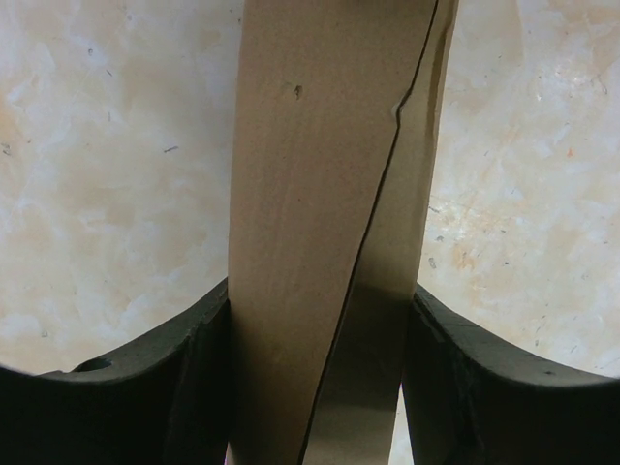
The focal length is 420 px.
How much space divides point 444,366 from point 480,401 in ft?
0.063

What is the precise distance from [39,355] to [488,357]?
25.0 centimetres

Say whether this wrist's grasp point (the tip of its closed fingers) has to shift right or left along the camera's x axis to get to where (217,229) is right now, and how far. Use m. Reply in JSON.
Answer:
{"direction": "left", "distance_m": 0.050}

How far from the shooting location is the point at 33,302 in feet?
0.753

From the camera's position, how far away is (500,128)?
0.622 ft

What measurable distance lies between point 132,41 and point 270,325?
0.515ft

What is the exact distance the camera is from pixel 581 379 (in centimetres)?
6.2

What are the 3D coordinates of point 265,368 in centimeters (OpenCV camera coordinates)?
(-1.1, 3.5, 10.9)

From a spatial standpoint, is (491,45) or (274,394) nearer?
(274,394)

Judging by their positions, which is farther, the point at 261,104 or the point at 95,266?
the point at 95,266

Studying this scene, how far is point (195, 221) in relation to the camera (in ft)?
0.693

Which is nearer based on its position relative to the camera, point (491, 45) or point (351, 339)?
point (351, 339)

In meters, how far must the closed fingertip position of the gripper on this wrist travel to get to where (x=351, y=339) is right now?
0.037

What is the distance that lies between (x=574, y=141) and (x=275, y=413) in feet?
0.581

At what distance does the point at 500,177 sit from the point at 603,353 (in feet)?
0.365

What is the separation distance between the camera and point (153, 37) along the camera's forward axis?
0.190 m

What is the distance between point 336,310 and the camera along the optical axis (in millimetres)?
104

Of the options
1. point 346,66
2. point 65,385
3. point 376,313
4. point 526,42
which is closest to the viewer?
point 65,385

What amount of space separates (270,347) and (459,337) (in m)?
0.046

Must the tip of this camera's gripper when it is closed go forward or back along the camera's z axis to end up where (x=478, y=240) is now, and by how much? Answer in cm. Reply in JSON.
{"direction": "forward", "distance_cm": 5.4}

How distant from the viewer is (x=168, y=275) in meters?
0.220

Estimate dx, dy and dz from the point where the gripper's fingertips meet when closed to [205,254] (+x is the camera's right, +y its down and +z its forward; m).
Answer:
(-0.057, -0.008, 0.066)

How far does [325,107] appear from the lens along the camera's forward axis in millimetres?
94

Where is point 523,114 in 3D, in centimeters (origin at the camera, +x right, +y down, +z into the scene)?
(9.7, -5.4, 18.7)

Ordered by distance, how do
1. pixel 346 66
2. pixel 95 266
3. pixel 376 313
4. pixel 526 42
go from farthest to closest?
pixel 95 266, pixel 526 42, pixel 376 313, pixel 346 66

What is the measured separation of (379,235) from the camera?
105 millimetres

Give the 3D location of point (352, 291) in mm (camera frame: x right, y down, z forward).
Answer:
(11, 15, 107)
